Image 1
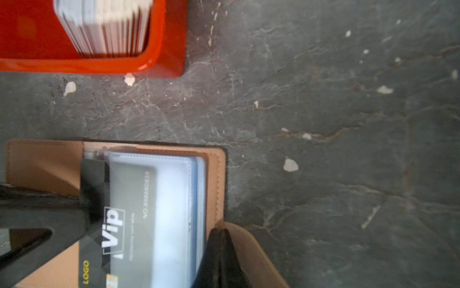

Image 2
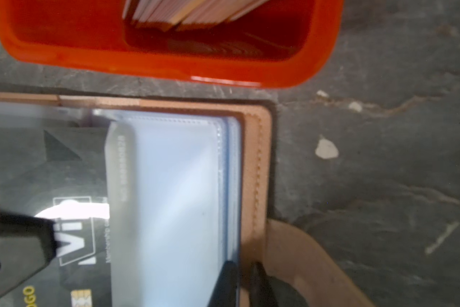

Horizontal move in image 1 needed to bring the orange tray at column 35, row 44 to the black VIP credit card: right.
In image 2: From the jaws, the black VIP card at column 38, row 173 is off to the left as seen in the photo.
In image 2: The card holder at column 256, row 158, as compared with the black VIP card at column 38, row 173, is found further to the right in the image.
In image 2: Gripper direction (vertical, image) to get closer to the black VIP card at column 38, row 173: up.
